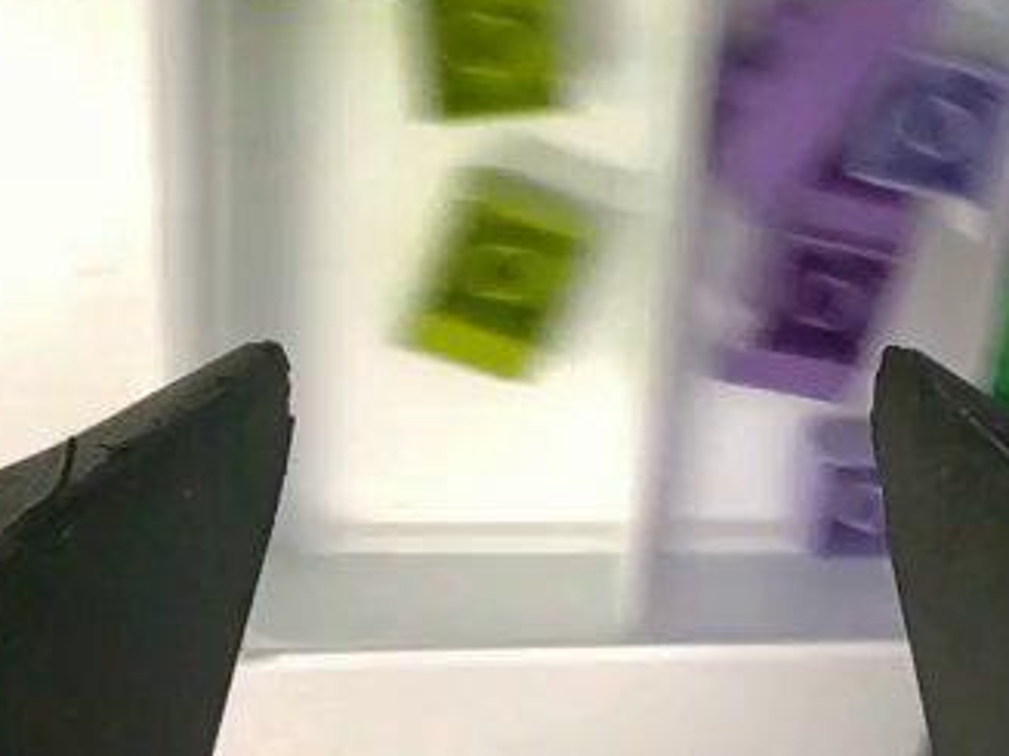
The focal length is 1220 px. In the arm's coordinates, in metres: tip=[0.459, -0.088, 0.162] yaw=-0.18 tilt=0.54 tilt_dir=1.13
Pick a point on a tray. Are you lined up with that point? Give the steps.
Tray: pixel (504, 594)
Where the gripper would land: (515, 110)
Error right in the picture ~ -0.007 m
Error up in the picture ~ -0.129 m
Picture right, in the arm's axes = (cos(yaw), sin(yaw)) = (cos(-0.18), sin(-0.18)) = (0.984, -0.179)
Picture up, in the arm's axes = (-sin(yaw), cos(yaw)) = (0.179, 0.984)
Move = error right * picture right + error up * picture up = -0.007 * (0.984, -0.179) + (-0.129) * (0.179, 0.984) = (-0.030, -0.126) m
Target = tip + move = (0.459, -0.088) + (-0.030, -0.126) = (0.429, -0.214) m
Length of the move = sqrt((-0.030)**2 + (-0.126)**2) = 0.130 m
Lined up (within 0.02 m)? 0.130 >= 0.02, so no
